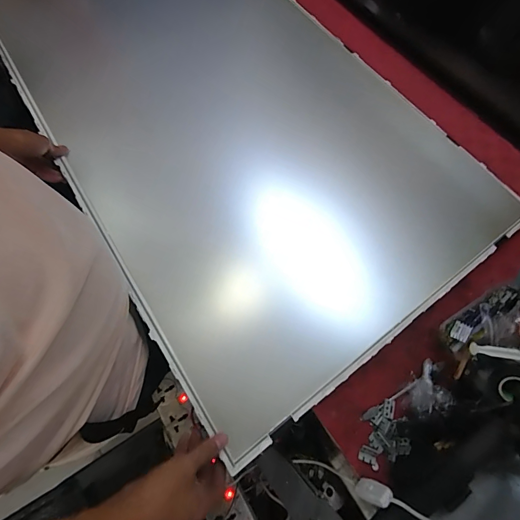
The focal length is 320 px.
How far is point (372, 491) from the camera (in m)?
0.402
